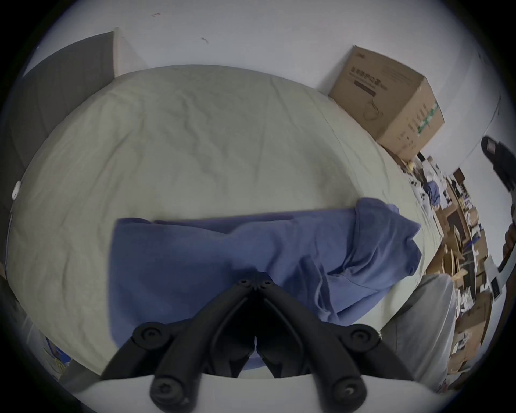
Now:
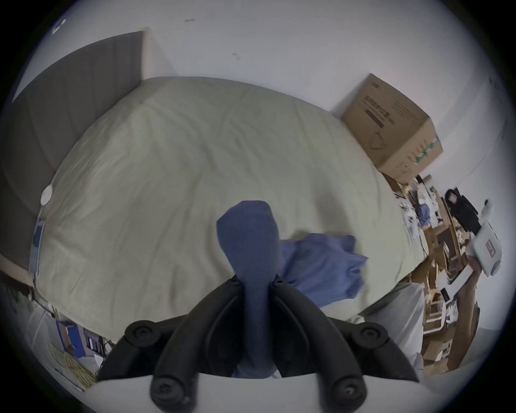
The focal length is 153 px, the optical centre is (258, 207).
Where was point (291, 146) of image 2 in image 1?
[259, 105]
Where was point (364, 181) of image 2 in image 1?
[364, 149]
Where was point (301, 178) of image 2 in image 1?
[270, 134]
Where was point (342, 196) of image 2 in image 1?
[336, 159]
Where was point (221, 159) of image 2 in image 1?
[157, 122]
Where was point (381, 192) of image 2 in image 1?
[386, 163]
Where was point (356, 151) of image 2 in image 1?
[349, 121]
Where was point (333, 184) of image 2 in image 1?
[321, 145]
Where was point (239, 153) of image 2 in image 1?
[183, 114]
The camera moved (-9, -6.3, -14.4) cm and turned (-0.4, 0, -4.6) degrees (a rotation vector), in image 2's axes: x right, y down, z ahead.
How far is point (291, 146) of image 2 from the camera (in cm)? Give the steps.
In image 1: (259, 105)
Lens distortion: too large to triangulate
Depth by eye ≈ 49.5 cm
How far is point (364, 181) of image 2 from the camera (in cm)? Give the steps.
In image 1: (364, 149)
Lens distortion: too large to triangulate
Depth by eye ≈ 57.3 cm
